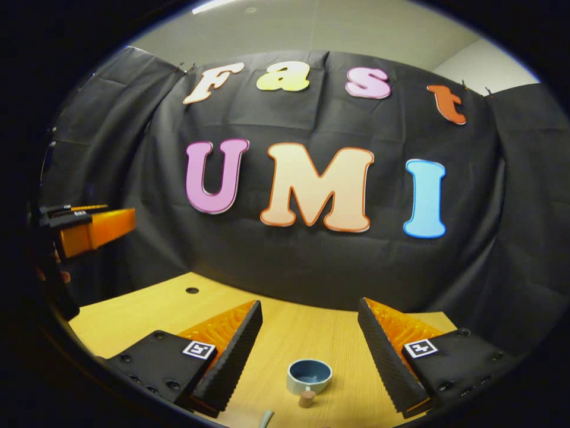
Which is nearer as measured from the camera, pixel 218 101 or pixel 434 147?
pixel 434 147

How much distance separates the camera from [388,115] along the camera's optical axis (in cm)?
53.6

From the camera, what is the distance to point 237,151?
639 mm

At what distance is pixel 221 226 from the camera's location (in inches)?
26.80

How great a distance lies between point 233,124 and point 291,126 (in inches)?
8.68

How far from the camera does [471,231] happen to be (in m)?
0.431

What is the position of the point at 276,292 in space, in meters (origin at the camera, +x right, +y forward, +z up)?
(-0.039, 0.643, -0.325)

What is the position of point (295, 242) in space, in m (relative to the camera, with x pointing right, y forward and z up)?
(0.035, 0.615, -0.105)

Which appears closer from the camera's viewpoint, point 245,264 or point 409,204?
point 409,204

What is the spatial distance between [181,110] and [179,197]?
0.419m

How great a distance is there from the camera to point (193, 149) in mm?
628

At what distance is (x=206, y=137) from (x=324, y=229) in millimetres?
576

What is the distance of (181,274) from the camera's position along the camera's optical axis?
714 mm

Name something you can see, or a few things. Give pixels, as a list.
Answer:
- cup (309, 375)

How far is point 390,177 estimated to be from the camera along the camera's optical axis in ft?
1.750

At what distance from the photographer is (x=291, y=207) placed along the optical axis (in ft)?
2.014

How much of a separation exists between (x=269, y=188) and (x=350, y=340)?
59.0 centimetres
